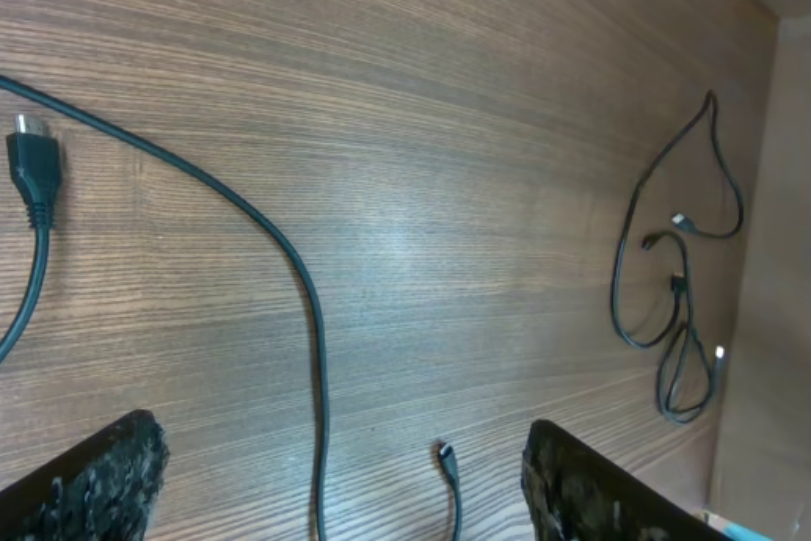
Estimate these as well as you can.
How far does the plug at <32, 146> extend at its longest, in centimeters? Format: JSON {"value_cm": 5.3}
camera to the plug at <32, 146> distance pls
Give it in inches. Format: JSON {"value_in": 8.8}
